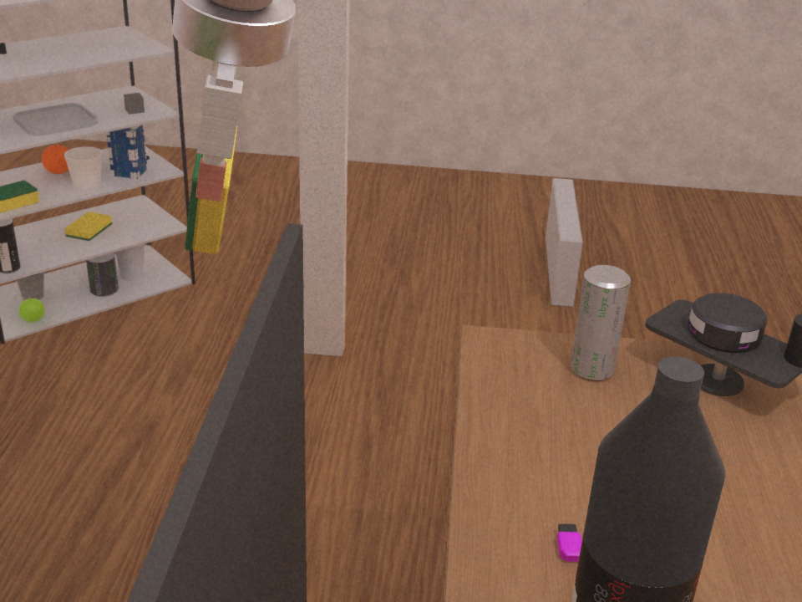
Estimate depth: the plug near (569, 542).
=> Maybe 94.6 centimetres.
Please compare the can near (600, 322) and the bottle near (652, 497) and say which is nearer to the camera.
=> The bottle is nearer the lens.
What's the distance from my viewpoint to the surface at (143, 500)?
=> About 200.9 centimetres from the camera.
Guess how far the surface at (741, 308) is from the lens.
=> The surface at (741, 308) sits about 116.8 centimetres away.
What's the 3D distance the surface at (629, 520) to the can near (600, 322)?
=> Best guess: 49.0 centimetres.
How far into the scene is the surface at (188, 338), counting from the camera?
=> 253.1 centimetres or so.
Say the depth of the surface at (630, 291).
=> I'd say 283.3 centimetres.
